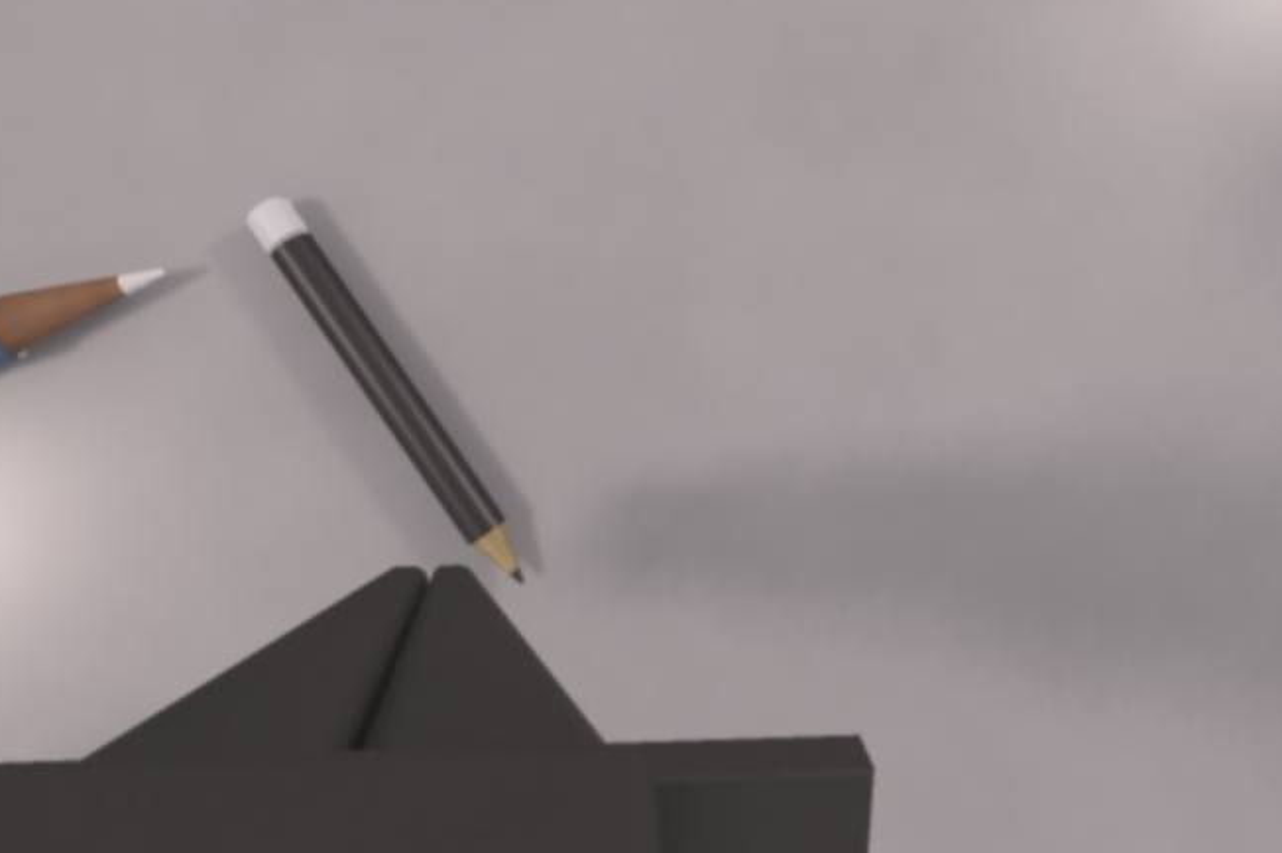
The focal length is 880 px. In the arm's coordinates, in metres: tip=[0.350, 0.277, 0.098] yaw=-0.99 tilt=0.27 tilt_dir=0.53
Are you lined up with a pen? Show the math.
Pen: pixel (384, 380)
Where the gripper would land: (466, 539)
Error right in the image ≈ -0.015 m
Error up in the image ≈ 0.034 m
Image right, in the arm's axes = (cos(yaw), sin(yaw)) = (cos(-0.99), sin(-0.99)) = (0.549, -0.836)
Image up, in the arm's axes = (-sin(yaw), cos(yaw)) = (0.836, 0.549)
Move = error right · image right + error up · image up = -0.015 · (0.549, -0.836) + 0.034 · (0.836, 0.549) = (0.020, 0.031) m
Goal = tip + move = (0.350, 0.277) + (0.020, 0.031) = (0.370, 0.308) m
Length of the move = √(0.020² + 0.031²) = 0.037 m
Lined up (within 0.02 m)? 0.037 ≥ 0.02, so no
